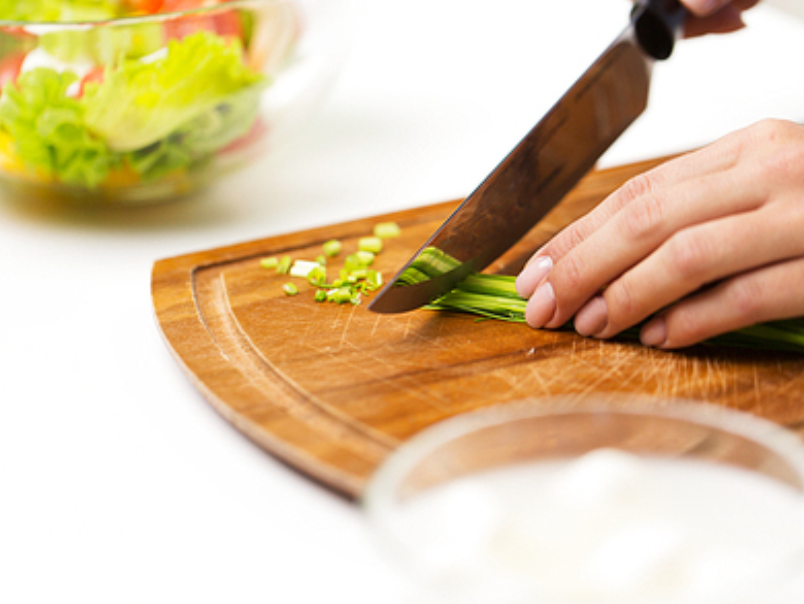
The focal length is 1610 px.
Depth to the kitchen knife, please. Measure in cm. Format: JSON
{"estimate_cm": 67.3}
